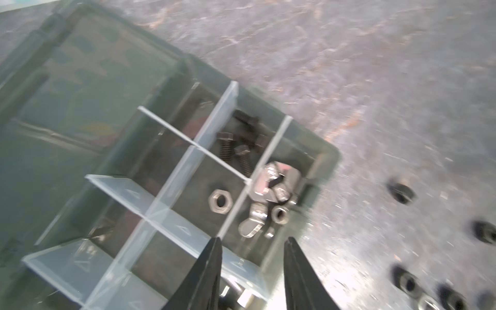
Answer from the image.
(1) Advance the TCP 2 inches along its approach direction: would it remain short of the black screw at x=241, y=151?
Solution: yes
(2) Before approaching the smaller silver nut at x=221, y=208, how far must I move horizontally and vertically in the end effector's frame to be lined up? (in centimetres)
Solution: left by 3.3 centimetres, then down by 5.8 centimetres
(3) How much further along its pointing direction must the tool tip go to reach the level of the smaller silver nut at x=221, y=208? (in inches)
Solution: 3.5 inches
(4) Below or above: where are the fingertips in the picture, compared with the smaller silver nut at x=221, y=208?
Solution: below
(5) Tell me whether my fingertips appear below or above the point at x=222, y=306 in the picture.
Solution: above
